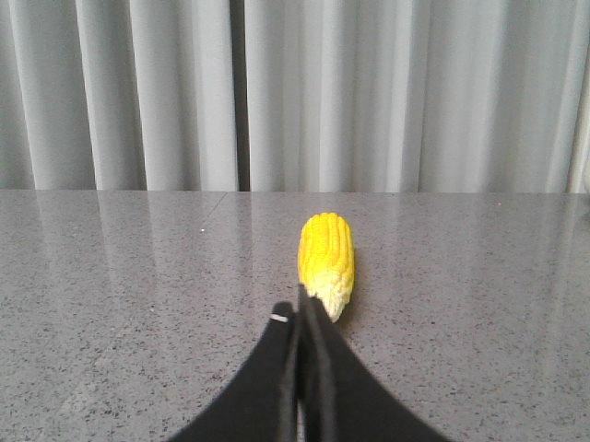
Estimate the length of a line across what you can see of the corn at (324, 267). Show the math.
True span: about 4.6 cm
Edges: (299, 268), (354, 266)
Apparent span = sqrt((354 - 299)^2 + (268 - 266)^2) = 55 px
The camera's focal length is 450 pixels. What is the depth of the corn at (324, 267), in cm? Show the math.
Depth = focal length * true span / apparent span = 450 * 4.6 / 55 = 37.6 cm
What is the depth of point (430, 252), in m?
0.48
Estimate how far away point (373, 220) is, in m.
0.60
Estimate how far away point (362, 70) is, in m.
0.70
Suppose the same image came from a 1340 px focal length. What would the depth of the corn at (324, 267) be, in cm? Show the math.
Depth = focal length * true span / apparent span = 1340 * 4.6 / 55 = 112.1 cm
